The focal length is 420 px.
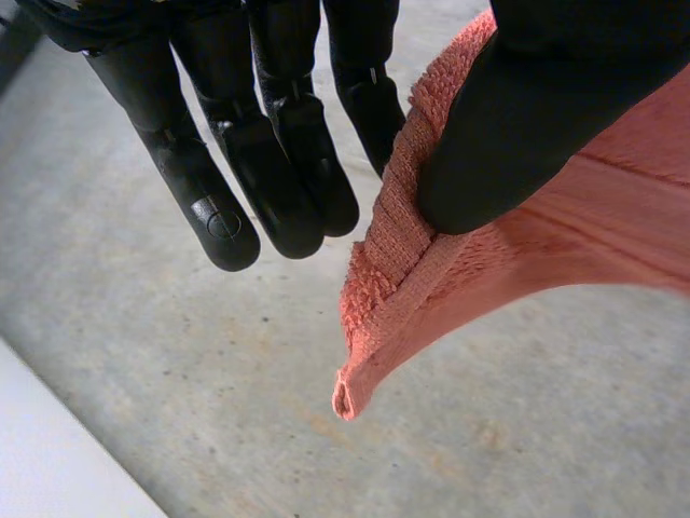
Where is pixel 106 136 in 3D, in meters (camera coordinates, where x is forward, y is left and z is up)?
(0.891, 0.509, 0.268)

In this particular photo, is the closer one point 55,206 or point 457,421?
point 457,421

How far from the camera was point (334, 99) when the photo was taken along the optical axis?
71.1cm

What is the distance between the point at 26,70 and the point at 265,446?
3.802 ft

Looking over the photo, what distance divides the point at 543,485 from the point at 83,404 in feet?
2.266

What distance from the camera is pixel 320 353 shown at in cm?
57.8

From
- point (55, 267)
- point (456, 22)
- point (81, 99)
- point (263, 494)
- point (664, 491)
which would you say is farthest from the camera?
point (81, 99)

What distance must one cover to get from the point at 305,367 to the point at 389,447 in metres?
0.151

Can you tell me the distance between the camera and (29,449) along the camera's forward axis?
23.18 inches

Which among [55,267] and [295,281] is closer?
[295,281]

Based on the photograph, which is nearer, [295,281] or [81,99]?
[295,281]

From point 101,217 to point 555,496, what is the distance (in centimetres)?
85.8

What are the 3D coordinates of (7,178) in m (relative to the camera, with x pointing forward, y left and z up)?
(0.968, 0.782, 0.194)

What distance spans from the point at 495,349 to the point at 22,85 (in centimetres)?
128.2

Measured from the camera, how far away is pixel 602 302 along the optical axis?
479 mm

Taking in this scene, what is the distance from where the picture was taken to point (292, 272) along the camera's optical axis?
2.074 feet

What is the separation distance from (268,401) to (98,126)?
2.385ft

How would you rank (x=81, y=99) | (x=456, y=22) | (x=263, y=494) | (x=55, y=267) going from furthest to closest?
(x=81, y=99), (x=55, y=267), (x=456, y=22), (x=263, y=494)

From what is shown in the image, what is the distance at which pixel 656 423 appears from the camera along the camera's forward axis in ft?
1.408

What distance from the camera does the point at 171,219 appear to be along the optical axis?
75.1 centimetres

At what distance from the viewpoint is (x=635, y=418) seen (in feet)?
1.431

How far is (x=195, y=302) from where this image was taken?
677mm

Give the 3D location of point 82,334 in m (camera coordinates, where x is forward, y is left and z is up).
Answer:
(0.743, 0.466, -0.126)
